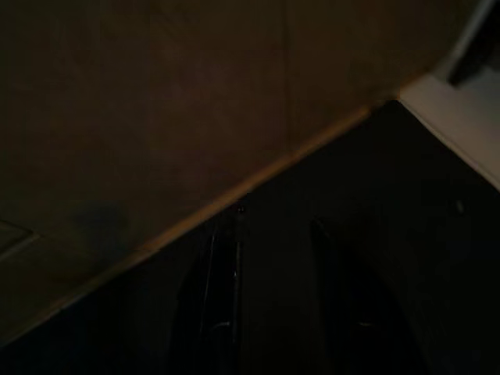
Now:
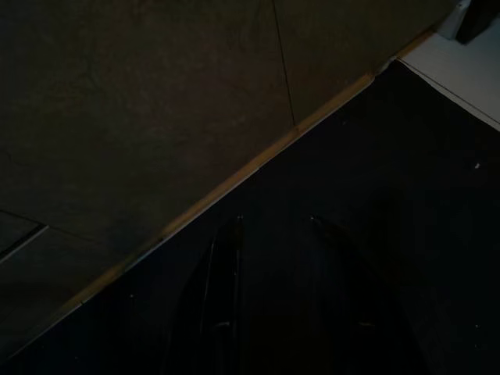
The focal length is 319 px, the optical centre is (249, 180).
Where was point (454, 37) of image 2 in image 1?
[447, 80]
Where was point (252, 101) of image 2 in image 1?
[252, 127]
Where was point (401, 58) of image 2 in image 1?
[399, 98]
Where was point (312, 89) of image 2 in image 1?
[311, 118]
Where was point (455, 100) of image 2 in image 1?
[445, 140]
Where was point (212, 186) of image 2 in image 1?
[204, 203]
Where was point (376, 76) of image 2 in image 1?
[372, 112]
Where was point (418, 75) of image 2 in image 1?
[411, 112]
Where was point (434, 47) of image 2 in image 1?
[428, 87]
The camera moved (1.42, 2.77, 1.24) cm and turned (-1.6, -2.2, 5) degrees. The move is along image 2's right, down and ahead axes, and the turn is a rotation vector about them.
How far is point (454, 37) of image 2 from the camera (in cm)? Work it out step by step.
Match in image 1: (447, 80)
Lens distortion: small
Without the rotation = (447, 80) rotated by (1.6, 2.2, -5) degrees = (456, 49)
Disparity in y = 49 - 37 = 12 px
Pixels from centre = 49 - 180 = -131 px
Depth = (focal length × move down - pixels from centre × move ahead) / disparity = (319 × 2.77 - (-131) × 1.24) / 12 = (883.63 - (-162.44)) / 12 = 1046.07 / 12 = 87.2 cm
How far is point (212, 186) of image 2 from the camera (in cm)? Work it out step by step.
Match in image 1: (204, 203)
Lens distortion: small
Without the rotation = (204, 203) rotated by (1.6, 2.2, -5) degrees = (218, 197)
Disparity in y = 197 - 186 = 11 px
Pixels from centre = 197 - 180 = 17 px
Depth = (focal length × move down - pixels from centre × move ahead) / disparity = (319 × 2.77 - 17 × 1.24) / 11 = (883.63 - 21.08) / 11 = 862.55 / 11 = 78.4 cm
